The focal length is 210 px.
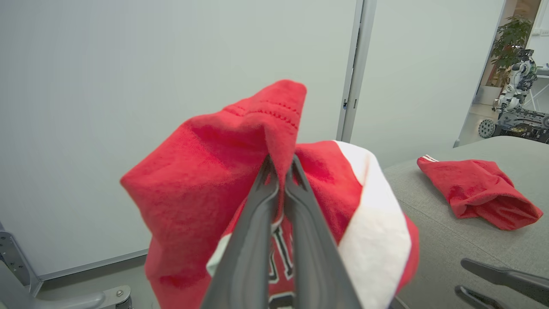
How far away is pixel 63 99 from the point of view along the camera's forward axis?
1.302ft

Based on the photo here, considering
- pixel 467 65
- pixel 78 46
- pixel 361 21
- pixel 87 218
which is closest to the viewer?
pixel 78 46

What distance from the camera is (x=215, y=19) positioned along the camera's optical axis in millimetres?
466

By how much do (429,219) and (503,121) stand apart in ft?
8.270

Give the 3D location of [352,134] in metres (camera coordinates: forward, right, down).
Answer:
(0.831, 0.306, -0.045)

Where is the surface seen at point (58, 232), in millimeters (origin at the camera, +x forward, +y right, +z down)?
(474, -529, 211)

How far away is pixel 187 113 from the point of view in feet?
1.700

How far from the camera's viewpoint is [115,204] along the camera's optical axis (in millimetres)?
516

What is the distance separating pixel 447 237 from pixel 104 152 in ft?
2.449

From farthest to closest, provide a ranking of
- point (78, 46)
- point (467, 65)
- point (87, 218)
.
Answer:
point (467, 65) → point (87, 218) → point (78, 46)

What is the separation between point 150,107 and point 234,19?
0.922ft

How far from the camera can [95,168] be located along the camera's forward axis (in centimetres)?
46.7

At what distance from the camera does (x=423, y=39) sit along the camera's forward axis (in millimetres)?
811

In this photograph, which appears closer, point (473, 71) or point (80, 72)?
point (80, 72)

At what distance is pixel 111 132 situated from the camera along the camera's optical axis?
458 millimetres

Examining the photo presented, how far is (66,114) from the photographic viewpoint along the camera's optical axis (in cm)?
40.8

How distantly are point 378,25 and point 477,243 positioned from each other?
2.196ft

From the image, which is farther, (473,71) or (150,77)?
(473,71)

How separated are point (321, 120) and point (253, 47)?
33.6 centimetres

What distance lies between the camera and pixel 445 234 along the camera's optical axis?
39.6 centimetres

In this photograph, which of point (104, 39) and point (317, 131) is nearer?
point (104, 39)

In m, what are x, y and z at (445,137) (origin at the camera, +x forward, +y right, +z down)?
(1.180, 0.978, -0.046)

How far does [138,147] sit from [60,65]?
213 mm
